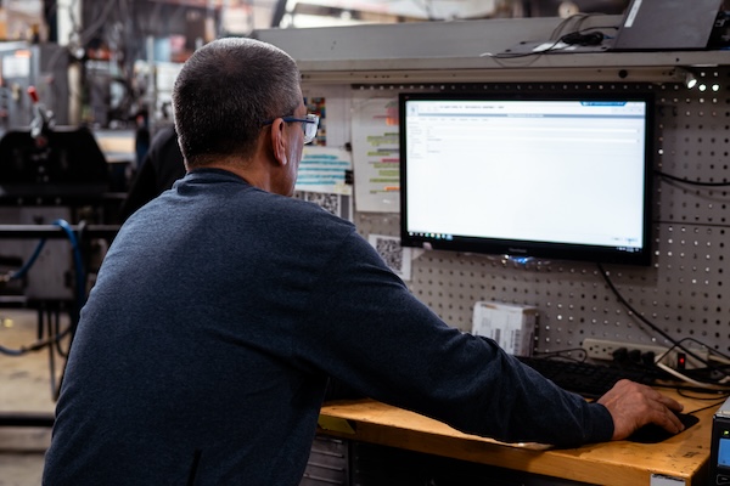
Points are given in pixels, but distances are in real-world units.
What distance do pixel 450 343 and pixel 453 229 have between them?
29.1 inches

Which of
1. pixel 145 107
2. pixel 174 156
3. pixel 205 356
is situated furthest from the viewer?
pixel 145 107

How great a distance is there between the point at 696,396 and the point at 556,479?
429mm

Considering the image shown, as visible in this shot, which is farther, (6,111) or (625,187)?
(6,111)

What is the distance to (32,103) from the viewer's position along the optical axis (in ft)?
19.4

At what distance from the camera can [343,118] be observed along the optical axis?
226 cm

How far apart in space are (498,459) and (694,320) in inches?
24.2

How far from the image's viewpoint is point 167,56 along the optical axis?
10398 millimetres

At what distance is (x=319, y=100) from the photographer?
229cm

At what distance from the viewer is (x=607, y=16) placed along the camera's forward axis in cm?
193

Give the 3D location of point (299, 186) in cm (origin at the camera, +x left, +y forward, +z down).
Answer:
(17, 233, -15)

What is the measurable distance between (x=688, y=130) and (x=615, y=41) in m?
0.28

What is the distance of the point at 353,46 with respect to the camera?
7.22ft

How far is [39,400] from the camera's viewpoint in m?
4.26

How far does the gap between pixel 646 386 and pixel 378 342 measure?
23.6 inches

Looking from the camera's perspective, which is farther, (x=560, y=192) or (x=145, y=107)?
(x=145, y=107)

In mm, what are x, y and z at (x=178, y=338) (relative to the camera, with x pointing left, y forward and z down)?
(259, 1258, 132)

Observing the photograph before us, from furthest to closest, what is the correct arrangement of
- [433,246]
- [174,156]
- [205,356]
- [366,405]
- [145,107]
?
[145,107] → [174,156] → [433,246] → [366,405] → [205,356]

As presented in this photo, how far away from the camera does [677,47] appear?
1662 millimetres

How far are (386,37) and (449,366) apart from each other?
1.06m

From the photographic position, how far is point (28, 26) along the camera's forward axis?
6785 millimetres

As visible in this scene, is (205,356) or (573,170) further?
(573,170)

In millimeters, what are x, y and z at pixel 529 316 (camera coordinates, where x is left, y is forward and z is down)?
(-370, 2037, 165)
